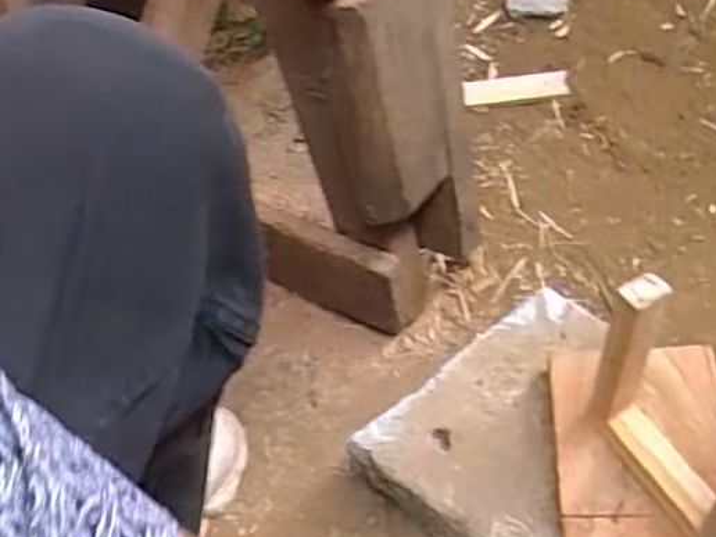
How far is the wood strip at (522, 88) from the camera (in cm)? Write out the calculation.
Endpoints: (462, 96), (568, 83)
Real size ≈ 12.8 cm
Size in pixels = √((568 − 462)² + (96 − 83)²) = 107 px
Focal length ≈ 800 px
Depth = focal length × real size ÷ size in pixels = 800 × 12.8 ÷ 107 = 95.7 cm
